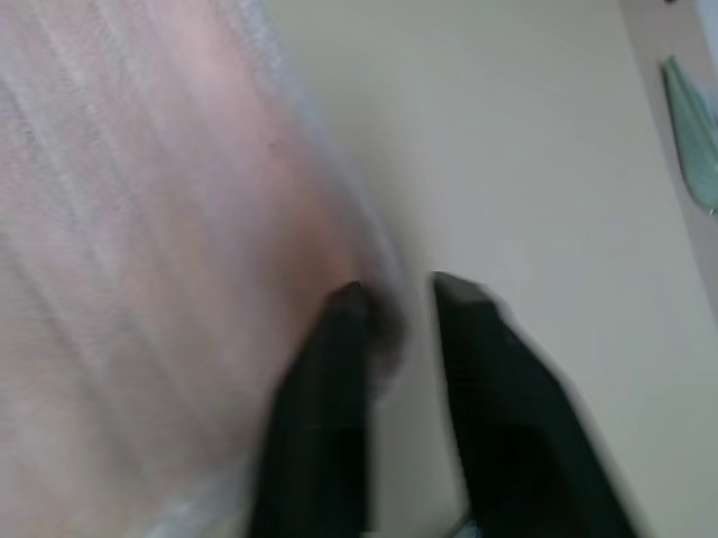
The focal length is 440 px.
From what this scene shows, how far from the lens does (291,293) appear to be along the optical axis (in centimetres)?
10.1

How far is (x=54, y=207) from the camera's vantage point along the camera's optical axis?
0.296 ft

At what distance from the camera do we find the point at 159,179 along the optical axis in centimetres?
9.3

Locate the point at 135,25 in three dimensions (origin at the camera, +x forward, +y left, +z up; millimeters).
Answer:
(106, 53, 59)

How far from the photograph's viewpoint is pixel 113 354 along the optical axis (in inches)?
3.21

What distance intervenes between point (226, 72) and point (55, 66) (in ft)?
0.119

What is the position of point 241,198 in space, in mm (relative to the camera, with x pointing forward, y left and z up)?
(101, 25, 16)

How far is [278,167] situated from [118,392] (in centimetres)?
6.0

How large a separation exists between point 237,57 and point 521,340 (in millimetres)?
93

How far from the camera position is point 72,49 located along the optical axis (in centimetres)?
9.8

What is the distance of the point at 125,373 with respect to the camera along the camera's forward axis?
0.268 ft

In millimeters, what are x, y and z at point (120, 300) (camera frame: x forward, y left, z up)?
(84, 44, -6)

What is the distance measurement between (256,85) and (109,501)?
0.310 feet

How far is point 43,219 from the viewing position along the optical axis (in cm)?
8.9

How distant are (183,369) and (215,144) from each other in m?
0.051

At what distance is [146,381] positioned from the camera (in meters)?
0.083

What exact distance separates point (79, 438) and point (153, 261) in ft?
0.115

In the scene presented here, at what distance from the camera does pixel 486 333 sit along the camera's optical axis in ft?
0.238
